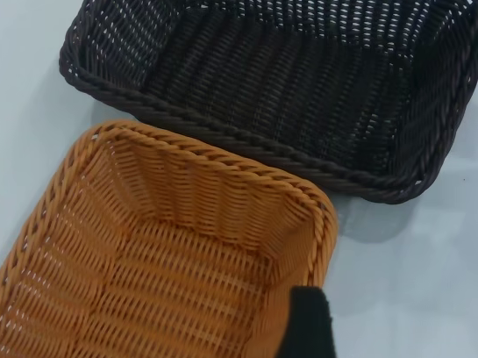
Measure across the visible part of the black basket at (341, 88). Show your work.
Real size ≈ 28.2 cm
Opposite edges: (94, 96), (469, 96)
Apparent size = 469 - 94 = 375 px
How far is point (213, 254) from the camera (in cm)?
43.4
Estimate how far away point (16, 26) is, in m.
0.551
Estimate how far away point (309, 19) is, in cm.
52.0
